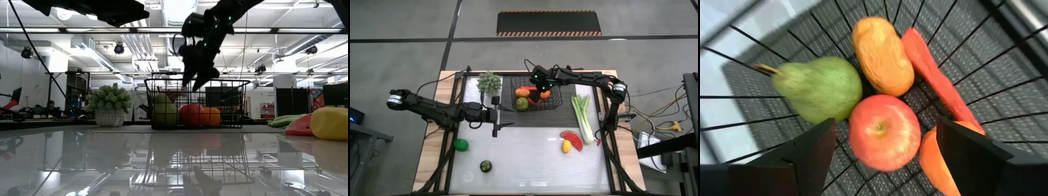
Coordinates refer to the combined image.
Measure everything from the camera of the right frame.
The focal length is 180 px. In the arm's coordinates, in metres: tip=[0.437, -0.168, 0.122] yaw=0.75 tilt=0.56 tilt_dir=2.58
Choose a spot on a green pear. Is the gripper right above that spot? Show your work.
Green pear: pixel (817, 89)
Where the gripper would land: (893, 127)
Error right in the image ≈ -0.066 m
Error up in the image ≈ 0.034 m
Image right, in the arm's axes = (cos(yaw), sin(yaw)) = (cos(0.75), sin(0.75)) = (0.732, 0.682)
Image up, in the arm's axes = (-sin(yaw), cos(yaw)) = (-0.682, 0.732)
Move = error right × image right + error up × image up = -0.066 × (0.732, 0.682) + 0.034 × (-0.682, 0.732) = (-0.072, -0.020) m
Goal = tip + move = (0.437, -0.168) + (-0.072, -0.020) = (0.365, -0.188) m
Length of the move = √((-0.072)² + (-0.020)²) = 0.075 m
Lined up (within 0.02 m)? 0.075 ≥ 0.02, so no
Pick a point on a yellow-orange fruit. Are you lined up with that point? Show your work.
Yellow-orange fruit: pixel (882, 54)
Where the gripper would land: (893, 127)
Error right in the image ≈ -0.010 m
Error up in the image ≈ 0.070 m
Image right, in the arm's axes = (cos(yaw), sin(yaw)) = (cos(0.75), sin(0.75)) = (0.732, 0.682)
Image up, in the arm's axes = (-sin(yaw), cos(yaw)) = (-0.682, 0.732)
Move = error right × image right + error up × image up = -0.010 × (0.732, 0.682) + 0.070 × (-0.682, 0.732) = (-0.055, 0.044) m
Goal = tip + move = (0.437, -0.168) + (-0.055, 0.044) = (0.382, -0.124) m
Length of the move = √((-0.055)² + 0.044²) = 0.070 m
Lined up (within 0.02 m)? 0.070 ≥ 0.02, so no
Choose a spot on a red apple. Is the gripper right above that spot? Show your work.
Red apple: pixel (885, 132)
Where the gripper would land: (893, 127)
Error right in the image ≈ -0.008 m
Error up in the image ≈ -0.004 m
Image right, in the arm's axes = (cos(yaw), sin(yaw)) = (cos(0.75), sin(0.75)) = (0.732, 0.682)
Image up, in the arm's axes = (-sin(yaw), cos(yaw)) = (-0.682, 0.732)
Move = error right × image right + error up × image up = -0.008 × (0.732, 0.682) + (-0.004) × (-0.682, 0.732) = (-0.003, -0.008) m
Goal = tip + move = (0.437, -0.168) + (-0.003, -0.008) = (0.434, -0.176) m
Length of the move = √((-0.003)² + (-0.008)²) = 0.009 m
Lined up (within 0.02 m)? 0.009 < 0.02, so yes
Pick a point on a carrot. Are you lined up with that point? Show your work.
Carrot: pixel (934, 81)
Where the gripper would land: (893, 127)
Error right in the image ≈ 0.044 m
Error up in the image ≈ 0.050 m
Image right, in the arm's axes = (cos(yaw), sin(yaw)) = (cos(0.75), sin(0.75)) = (0.732, 0.682)
Image up, in the arm's axes = (-sin(yaw), cos(yaw)) = (-0.682, 0.732)
Move = error right × image right + error up × image up = 0.044 × (0.732, 0.682) + 0.050 × (-0.682, 0.732) = (-0.002, 0.067) m
Goal = tip + move = (0.437, -0.168) + (-0.002, 0.067) = (0.435, -0.101) m
Length of the move = √((-0.002)² + 0.067²) = 0.067 m
Lined up (within 0.02 m)? 0.067 ≥ 0.02, so no
